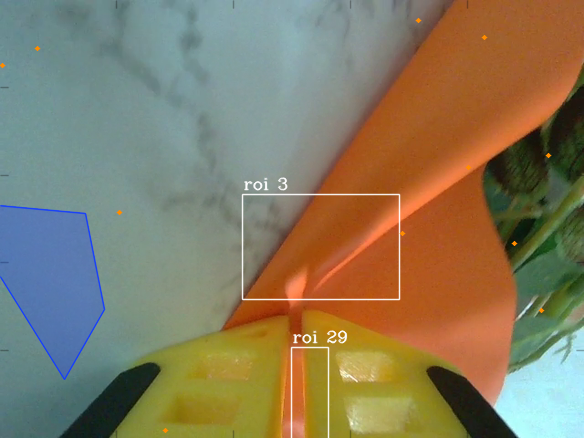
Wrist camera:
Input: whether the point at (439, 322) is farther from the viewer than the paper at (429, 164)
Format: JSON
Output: {"estimate": true}
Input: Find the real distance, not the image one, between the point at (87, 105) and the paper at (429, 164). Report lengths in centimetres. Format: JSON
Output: {"estimate_cm": 7.0}
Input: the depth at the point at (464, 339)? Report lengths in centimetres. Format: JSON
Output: {"estimate_cm": 12.3}
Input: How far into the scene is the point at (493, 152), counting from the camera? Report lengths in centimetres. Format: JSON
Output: {"estimate_cm": 9.0}
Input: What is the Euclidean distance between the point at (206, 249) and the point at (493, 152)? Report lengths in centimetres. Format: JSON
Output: {"estimate_cm": 7.5}
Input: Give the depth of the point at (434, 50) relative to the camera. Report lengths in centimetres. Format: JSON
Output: {"estimate_cm": 7.4}
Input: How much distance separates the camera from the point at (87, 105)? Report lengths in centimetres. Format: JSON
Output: {"estimate_cm": 4.2}
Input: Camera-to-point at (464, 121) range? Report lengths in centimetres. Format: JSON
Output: {"estimate_cm": 8.2}
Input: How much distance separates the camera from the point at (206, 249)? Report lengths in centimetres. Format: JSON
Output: {"estimate_cm": 6.3}
